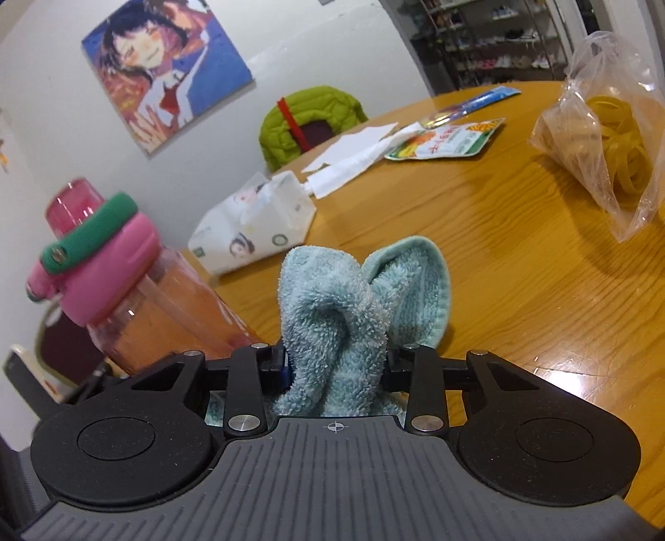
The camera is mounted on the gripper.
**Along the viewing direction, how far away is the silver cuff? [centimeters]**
I don't see any silver cuff in this image.

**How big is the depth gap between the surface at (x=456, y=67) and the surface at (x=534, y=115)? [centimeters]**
303.4 centimetres.

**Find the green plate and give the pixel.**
I can't tell, because I don't see any green plate.

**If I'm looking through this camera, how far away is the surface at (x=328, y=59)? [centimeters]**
167.8 centimetres.

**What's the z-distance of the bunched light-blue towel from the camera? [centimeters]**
9.1 centimetres.

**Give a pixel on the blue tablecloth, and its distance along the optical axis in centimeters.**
I can't spot any blue tablecloth.

